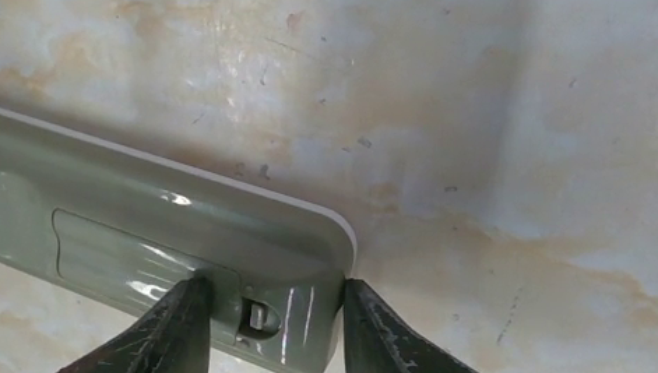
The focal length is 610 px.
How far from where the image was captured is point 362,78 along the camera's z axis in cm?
13.6

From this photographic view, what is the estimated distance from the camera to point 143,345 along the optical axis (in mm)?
94

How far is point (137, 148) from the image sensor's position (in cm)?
16.5

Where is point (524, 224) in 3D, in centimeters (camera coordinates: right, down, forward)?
(4.4, 0.9, 13.8)

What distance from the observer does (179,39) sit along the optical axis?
147 mm

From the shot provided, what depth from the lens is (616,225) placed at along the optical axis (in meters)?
0.132

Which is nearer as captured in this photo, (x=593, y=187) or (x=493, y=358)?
(x=593, y=187)

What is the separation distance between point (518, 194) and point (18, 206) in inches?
5.11

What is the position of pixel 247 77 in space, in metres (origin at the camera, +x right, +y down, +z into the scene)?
(-0.020, -0.026, 0.145)

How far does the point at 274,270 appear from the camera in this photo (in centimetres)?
14.2

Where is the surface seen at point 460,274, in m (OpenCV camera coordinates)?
(0.032, 0.021, 0.149)

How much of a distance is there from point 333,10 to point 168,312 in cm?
7.2

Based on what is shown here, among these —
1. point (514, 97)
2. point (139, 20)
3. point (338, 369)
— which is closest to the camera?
point (514, 97)

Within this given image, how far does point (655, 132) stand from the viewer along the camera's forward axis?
122mm

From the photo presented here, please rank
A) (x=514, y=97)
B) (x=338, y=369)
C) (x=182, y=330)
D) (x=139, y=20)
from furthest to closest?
(x=338, y=369)
(x=139, y=20)
(x=514, y=97)
(x=182, y=330)

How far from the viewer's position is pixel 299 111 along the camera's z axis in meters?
0.145

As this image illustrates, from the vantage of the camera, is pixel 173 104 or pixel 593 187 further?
pixel 173 104

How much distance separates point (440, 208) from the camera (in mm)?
143

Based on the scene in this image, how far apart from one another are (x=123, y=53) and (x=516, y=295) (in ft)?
0.377

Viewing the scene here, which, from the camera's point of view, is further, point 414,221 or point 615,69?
point 414,221

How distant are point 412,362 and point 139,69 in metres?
0.105

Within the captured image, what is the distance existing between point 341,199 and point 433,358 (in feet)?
0.205

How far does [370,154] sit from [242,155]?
3.4cm
